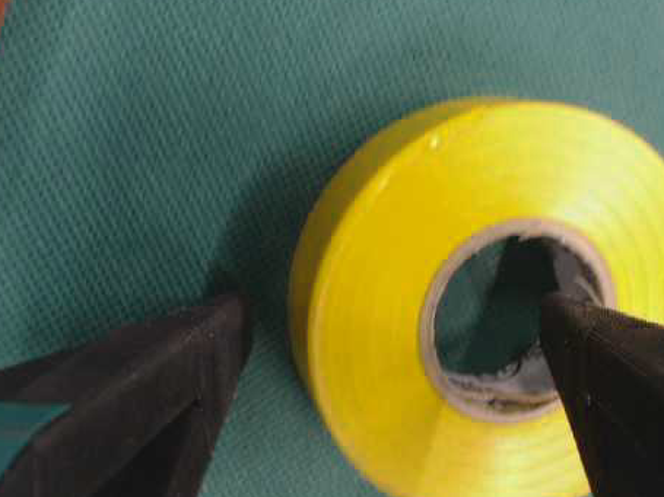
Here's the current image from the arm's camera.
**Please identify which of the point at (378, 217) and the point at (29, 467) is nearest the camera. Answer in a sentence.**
The point at (29, 467) is in front.

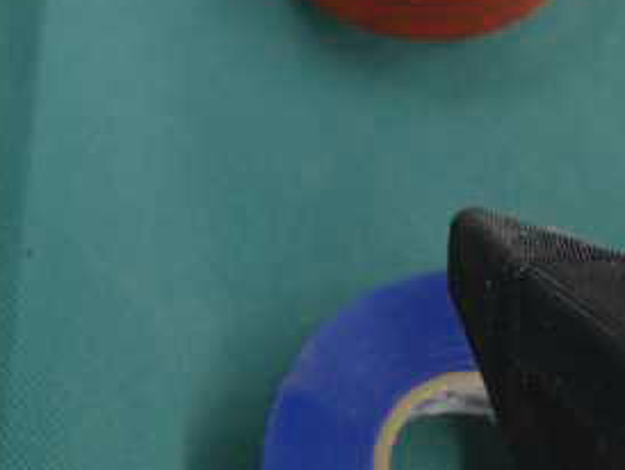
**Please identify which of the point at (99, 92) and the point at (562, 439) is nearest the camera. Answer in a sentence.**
The point at (562, 439) is in front.

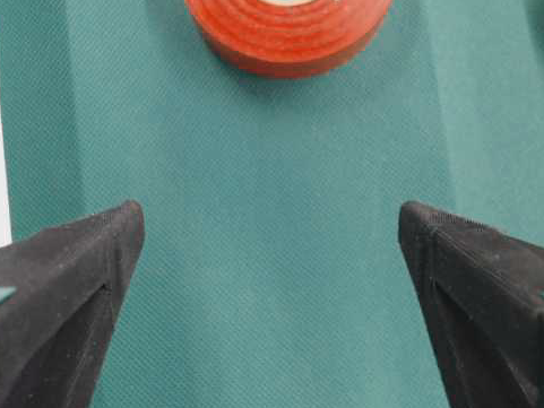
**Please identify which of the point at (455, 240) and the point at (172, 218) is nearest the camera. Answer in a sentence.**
The point at (455, 240) is in front.

